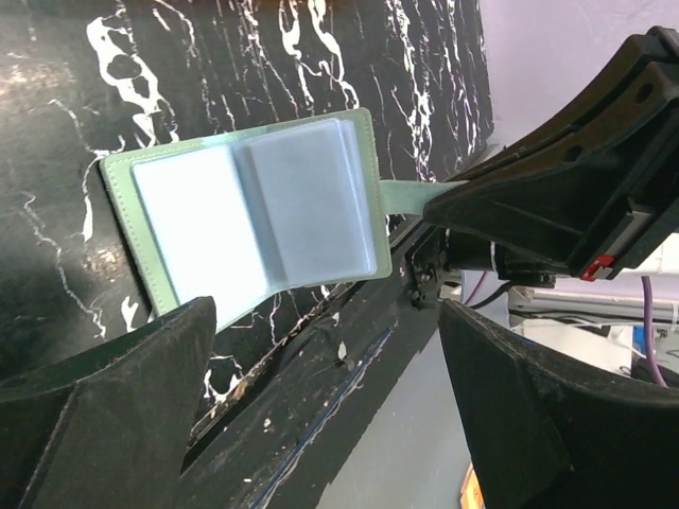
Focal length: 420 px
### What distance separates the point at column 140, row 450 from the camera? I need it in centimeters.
9.3 centimetres

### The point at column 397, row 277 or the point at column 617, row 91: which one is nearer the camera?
the point at column 617, row 91

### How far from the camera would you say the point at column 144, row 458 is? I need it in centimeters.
9.5 centimetres

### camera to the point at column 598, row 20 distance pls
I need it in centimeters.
53.6 centimetres

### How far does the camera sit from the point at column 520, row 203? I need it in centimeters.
21.2 centimetres

